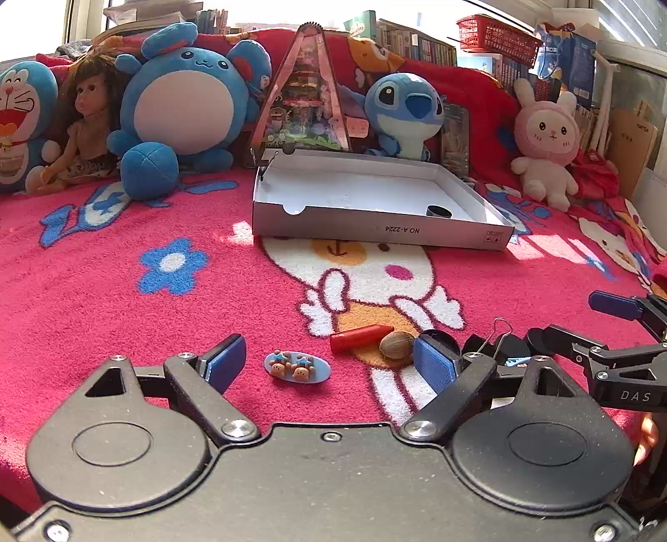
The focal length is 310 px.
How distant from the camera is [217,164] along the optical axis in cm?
43.4

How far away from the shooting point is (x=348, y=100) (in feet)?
1.645

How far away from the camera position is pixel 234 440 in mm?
55

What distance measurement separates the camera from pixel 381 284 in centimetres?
25.8

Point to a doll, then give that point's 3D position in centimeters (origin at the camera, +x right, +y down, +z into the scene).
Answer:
(86,125), at (-39.2, -21.9, 34.4)

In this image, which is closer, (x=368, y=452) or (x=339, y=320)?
(x=368, y=452)

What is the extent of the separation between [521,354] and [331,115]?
0.425m

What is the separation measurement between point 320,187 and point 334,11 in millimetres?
581

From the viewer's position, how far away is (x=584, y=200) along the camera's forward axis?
56.6 cm

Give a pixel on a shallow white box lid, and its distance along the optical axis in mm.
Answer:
[375, 227], 302 mm

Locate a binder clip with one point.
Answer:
(496, 338)

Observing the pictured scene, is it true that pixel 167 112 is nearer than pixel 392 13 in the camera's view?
Yes

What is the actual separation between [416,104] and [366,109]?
0.087m

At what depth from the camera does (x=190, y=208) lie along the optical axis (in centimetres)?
32.2

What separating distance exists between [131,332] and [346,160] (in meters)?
0.407

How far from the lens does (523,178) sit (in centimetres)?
58.7

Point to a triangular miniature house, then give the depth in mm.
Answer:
(304,92), 441 mm

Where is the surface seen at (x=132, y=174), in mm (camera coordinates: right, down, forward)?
(-233, -104, 300)

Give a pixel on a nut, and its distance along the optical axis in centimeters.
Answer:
(396,344), 18.8 centimeters

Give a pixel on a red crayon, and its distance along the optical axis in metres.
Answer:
(361, 337), 0.194 metres

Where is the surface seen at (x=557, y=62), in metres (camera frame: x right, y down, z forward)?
(0.611, -0.541, 0.538)

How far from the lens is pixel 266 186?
0.389 m

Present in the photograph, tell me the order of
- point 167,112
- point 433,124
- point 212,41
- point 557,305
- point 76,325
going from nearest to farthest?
point 76,325
point 557,305
point 167,112
point 212,41
point 433,124
